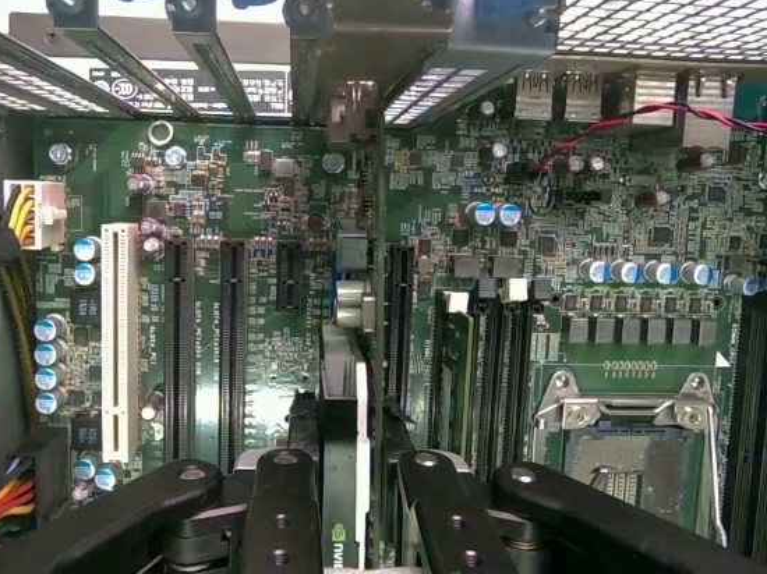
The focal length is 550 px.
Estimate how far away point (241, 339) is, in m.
0.21
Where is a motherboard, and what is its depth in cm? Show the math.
Position in the image: (561, 309)
Edges: (38, 270), (738, 336)
Span in the image = √((738 − 38)² + (336 − 270)²) = 703 px
Actual span ≈ 27.5 cm
Depth = focal length × actual span / span in the image = 550 × 27.5 / 703 = 21.5 cm
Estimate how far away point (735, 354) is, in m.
0.22
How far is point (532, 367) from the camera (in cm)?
21.5
